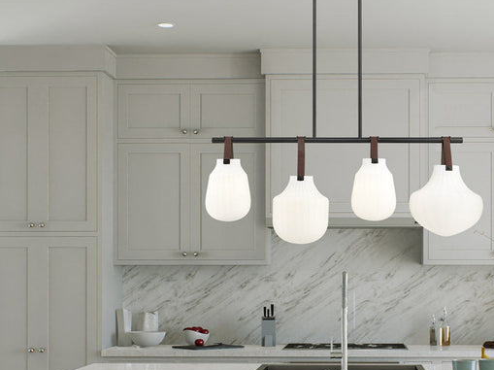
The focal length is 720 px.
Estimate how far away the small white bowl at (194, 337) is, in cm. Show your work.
Opposite edges: (184, 334), (209, 334)
Real size ~ 17.0 cm
Apparent size = 209 - 184 = 25 px
Distance = focal length * real size / apparent size = 720 * 17.0 / 25 = 489.6 cm
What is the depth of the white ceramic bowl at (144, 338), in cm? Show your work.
Opposite edges: (128, 335), (165, 334)
Real size ~ 24.7 cm
Apparent size = sqrt((165 - 128)**2 + (335 - 334)**2) = 37 px
Distance = focal length * real size / apparent size = 720 * 24.7 / 37 = 480.6 cm
